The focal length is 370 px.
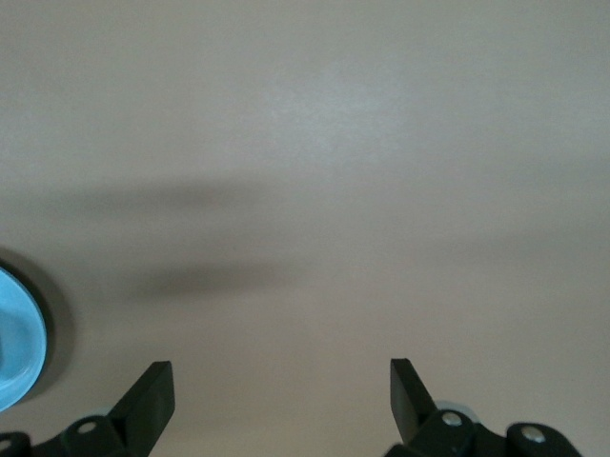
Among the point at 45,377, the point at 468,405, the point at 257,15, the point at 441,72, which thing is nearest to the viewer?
the point at 257,15

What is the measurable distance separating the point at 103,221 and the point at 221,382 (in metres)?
0.24

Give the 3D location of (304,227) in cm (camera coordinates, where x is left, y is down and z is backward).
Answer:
(0.3, -0.3, -42.3)

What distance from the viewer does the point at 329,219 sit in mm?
424

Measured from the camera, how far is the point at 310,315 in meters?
0.45

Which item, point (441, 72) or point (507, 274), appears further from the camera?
point (507, 274)

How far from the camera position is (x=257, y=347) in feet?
1.47

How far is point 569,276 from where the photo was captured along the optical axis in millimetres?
470

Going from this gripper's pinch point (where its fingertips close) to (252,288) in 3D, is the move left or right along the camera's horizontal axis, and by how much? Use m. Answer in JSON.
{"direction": "left", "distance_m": 0.054}

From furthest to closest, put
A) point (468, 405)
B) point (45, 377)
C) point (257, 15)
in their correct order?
point (468, 405) → point (45, 377) → point (257, 15)

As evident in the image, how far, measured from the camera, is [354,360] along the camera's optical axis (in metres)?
0.46

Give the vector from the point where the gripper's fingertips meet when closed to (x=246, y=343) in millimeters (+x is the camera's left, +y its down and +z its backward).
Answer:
(63, 77, -282)

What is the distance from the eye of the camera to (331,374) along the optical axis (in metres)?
0.47

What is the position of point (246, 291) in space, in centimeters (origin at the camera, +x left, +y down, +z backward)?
(7.1, 7.2, -43.2)

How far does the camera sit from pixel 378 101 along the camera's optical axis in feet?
1.32

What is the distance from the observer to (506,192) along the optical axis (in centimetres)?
43.8

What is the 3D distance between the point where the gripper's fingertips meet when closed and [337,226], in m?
0.27

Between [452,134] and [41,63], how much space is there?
436 millimetres

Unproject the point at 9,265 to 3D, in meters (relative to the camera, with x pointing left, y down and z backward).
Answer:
(0.327, 0.039, -0.400)

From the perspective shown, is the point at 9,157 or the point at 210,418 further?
the point at 210,418

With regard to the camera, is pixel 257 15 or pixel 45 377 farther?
pixel 45 377

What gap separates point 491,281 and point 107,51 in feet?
1.66

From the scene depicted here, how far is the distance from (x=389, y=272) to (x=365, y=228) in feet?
0.21

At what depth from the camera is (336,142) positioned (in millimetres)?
407

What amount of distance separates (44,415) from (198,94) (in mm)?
421

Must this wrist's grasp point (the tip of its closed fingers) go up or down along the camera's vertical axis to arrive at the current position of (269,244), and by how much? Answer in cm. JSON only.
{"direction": "up", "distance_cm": 4.4}

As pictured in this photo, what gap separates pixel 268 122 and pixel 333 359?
0.29 meters
